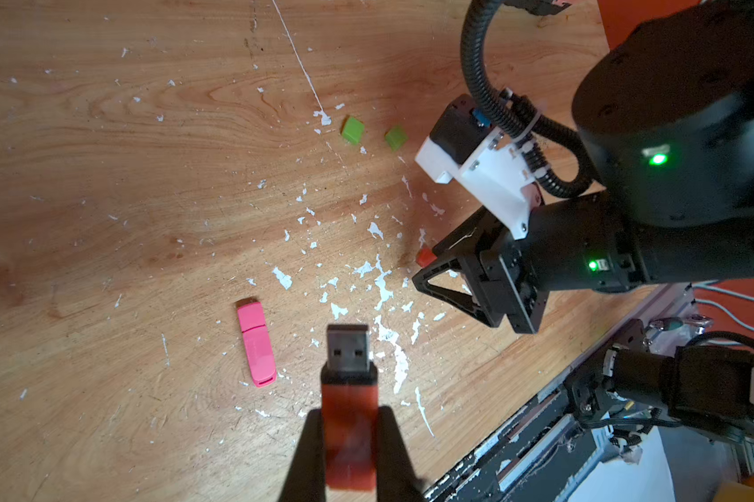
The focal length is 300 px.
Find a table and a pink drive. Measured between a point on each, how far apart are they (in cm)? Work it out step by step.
Table: at (60, 227), depth ~ 19.0 cm
Pink drive: at (257, 349), depth ~ 22.6 cm
Difference across the image ~ 14.1 cm
Depth difference = 22.6 - 19.0 = 3.6 cm
Straight-line distance = sqrt(difference across the image**2 + depth difference**2) = sqrt(14.1**2 + 3.6**2) = 14.6 cm
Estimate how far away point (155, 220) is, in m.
0.212
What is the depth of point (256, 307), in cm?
22.8
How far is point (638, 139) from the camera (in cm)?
12.1
